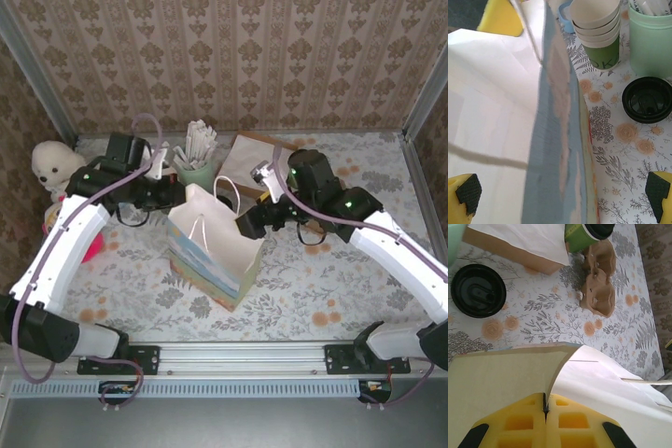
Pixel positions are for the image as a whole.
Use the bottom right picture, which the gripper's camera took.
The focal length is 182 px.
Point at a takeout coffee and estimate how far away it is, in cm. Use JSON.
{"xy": [585, 234], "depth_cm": 38.3}
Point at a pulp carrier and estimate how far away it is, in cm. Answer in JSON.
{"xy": [598, 280], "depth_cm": 45.8}
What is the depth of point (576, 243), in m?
0.42
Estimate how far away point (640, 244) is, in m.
0.72
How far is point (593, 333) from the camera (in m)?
0.49
